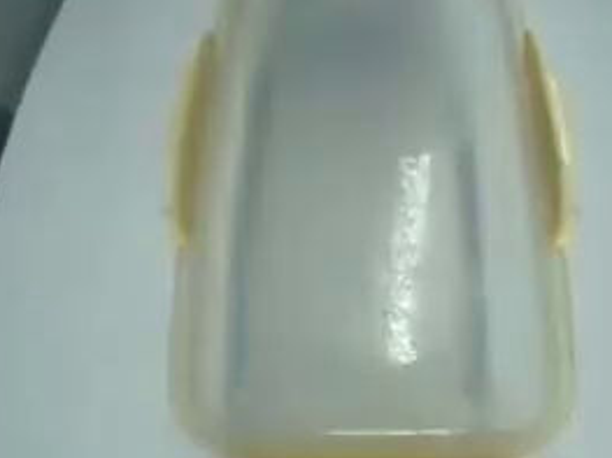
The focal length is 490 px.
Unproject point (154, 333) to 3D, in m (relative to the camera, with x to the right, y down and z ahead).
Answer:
(-0.071, 0.048, 0.218)

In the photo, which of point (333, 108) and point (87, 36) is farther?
point (87, 36)

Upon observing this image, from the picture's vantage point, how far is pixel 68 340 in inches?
8.64

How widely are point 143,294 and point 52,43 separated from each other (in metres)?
0.193

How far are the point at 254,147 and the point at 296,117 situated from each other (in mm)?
23

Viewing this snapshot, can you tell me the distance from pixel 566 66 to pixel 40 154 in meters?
0.313

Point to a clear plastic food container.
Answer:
[371, 208]

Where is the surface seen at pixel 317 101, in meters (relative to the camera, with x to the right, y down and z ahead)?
(0.004, -0.057, 0.214)

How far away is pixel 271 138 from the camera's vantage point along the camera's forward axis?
210 millimetres

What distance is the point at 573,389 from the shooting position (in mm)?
189

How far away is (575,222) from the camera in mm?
220

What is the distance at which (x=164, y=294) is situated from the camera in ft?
0.733

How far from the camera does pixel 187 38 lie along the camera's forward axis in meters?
0.275

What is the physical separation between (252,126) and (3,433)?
202 millimetres

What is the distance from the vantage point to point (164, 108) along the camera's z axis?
0.258 metres

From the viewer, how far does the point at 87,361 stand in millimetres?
215

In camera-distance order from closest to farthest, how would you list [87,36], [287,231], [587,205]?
1. [287,231]
2. [587,205]
3. [87,36]

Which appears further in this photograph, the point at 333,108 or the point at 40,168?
the point at 40,168
